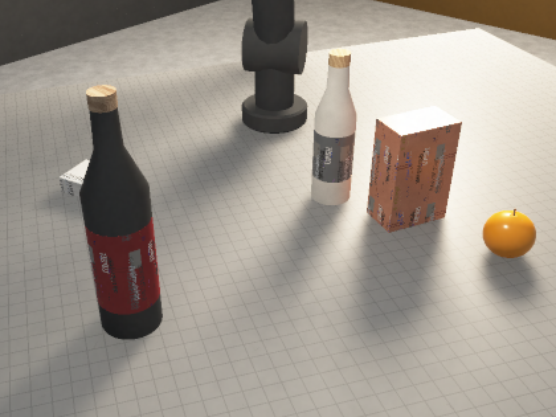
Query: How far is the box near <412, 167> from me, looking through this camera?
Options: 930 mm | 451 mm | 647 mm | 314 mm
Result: 930 mm
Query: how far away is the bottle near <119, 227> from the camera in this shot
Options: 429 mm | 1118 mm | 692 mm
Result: 692 mm
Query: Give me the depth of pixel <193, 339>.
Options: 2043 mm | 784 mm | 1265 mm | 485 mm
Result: 784 mm
